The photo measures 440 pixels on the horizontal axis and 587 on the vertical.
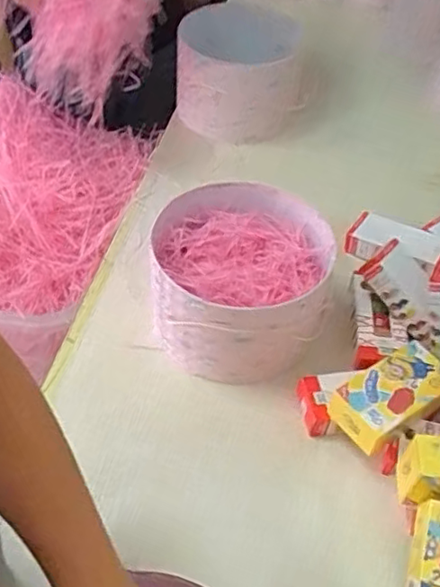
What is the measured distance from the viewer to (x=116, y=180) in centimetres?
111.0

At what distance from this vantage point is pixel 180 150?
1262mm

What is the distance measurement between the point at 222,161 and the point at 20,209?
0.391m

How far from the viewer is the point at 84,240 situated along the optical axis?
1083 millimetres

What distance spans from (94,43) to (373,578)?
81.6cm

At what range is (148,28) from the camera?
972mm

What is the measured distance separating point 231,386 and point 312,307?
0.512ft

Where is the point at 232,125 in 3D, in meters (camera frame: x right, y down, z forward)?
(0.023, -0.309, 1.158)

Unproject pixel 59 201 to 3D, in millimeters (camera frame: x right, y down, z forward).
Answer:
(-281, -160, 1081)

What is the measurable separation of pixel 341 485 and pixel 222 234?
0.353 meters

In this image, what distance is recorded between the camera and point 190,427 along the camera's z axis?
0.735 m

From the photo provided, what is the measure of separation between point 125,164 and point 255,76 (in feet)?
0.907

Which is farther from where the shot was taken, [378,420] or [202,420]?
[202,420]

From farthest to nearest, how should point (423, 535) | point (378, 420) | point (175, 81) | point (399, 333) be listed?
point (175, 81)
point (399, 333)
point (378, 420)
point (423, 535)

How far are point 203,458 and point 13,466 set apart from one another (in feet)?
1.130

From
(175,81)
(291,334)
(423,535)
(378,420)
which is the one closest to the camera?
(423,535)

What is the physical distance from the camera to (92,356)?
788mm

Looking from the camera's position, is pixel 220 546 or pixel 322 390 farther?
pixel 322 390

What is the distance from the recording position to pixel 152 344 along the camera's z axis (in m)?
0.807

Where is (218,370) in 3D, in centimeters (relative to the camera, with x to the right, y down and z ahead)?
(-0.2, 9.7, 75.9)

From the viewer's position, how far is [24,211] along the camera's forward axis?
1063 mm

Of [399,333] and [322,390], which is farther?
[399,333]

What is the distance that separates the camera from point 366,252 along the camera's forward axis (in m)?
0.985
